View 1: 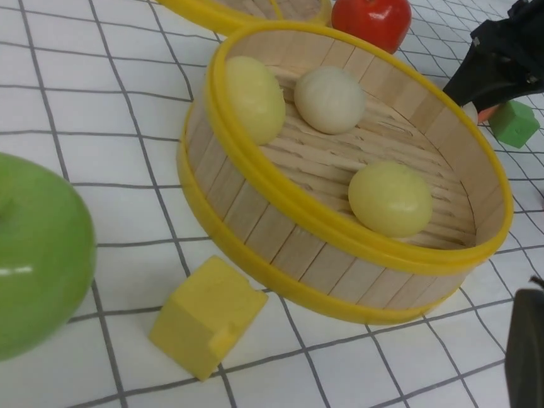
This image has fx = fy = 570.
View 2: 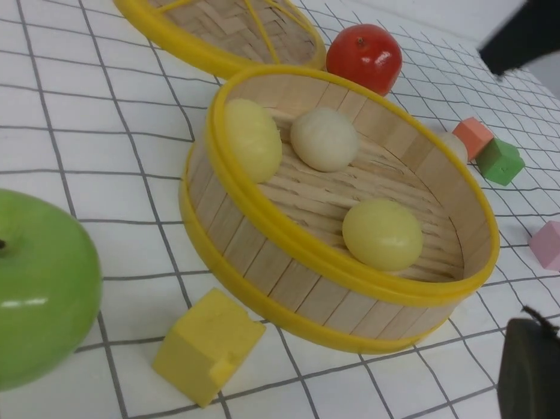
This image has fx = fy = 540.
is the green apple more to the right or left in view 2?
left
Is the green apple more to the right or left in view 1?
left
